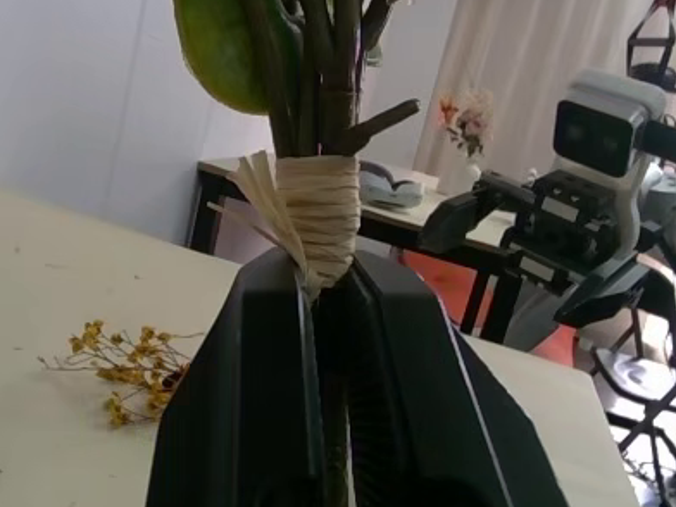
Find the depth of the pale raffia binding @ (304, 212). (in cm) Digits only.
8.9
Please determine whether the point at (640, 99) is closer to the camera than the point at (216, 71). (Y/N)
N
Range to the point at (650, 216), in cm? Digits only.
40.1
Please tell me the depth of the point at (33, 407) as seen from the camera. (in cm) Digits only.
39.8
How much deeper does the point at (81, 221) sit in the image than the point at (299, 9), in cm? Digits only.
73.6
Estimate the camera's range to the point at (638, 275). (in cm) Digits only.
33.8
